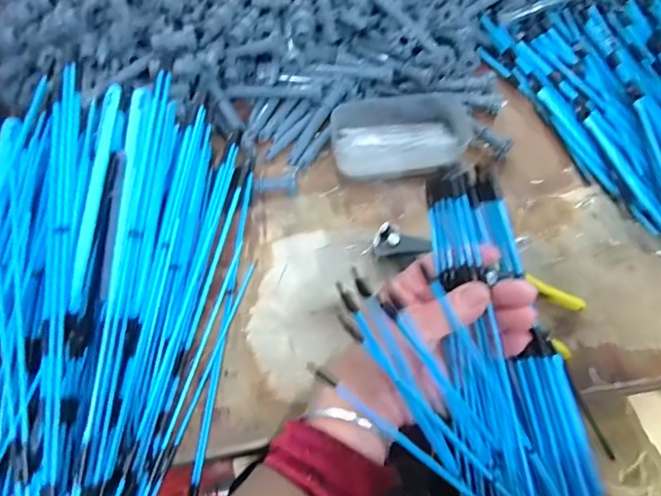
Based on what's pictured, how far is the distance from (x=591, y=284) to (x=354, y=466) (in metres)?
0.243

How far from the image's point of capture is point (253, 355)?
0.351 meters

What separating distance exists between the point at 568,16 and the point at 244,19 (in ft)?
1.068

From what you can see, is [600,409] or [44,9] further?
[600,409]

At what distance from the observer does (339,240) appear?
1.306ft

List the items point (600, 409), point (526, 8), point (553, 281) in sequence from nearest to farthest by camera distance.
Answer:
point (553, 281), point (526, 8), point (600, 409)

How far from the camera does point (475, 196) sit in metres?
0.294

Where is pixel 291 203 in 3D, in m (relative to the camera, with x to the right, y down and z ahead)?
(-0.034, -0.039, 0.416)

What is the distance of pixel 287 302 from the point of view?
369 millimetres

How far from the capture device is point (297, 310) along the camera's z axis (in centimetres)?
36.6

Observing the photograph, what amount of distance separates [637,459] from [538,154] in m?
0.434

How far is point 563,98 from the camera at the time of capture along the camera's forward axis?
0.454m

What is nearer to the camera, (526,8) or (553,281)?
(553,281)

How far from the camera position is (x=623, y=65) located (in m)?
0.448

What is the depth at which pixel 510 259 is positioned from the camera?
291mm

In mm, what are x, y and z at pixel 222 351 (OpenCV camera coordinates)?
(-78, 75, 348)

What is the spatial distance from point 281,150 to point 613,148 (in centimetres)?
29.5

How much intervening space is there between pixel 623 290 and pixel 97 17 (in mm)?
514

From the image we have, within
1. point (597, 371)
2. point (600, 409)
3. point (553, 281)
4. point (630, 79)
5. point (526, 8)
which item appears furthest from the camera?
point (600, 409)

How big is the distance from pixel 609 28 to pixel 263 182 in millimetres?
372

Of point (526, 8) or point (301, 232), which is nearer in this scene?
point (301, 232)

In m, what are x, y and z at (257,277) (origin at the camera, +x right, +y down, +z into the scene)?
(-0.058, 0.023, 0.381)

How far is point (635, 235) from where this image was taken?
41.4 centimetres
